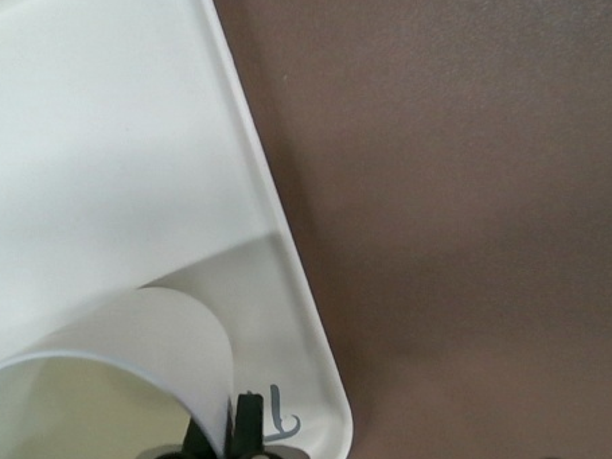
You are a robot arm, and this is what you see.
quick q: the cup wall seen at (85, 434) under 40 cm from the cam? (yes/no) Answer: Yes
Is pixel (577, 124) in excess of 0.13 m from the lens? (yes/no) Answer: Yes
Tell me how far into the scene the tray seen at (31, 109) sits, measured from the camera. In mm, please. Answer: 187 mm
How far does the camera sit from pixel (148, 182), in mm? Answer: 190 mm
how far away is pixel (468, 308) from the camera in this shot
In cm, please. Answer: 19.9 cm
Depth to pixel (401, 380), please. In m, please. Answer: 0.206 m
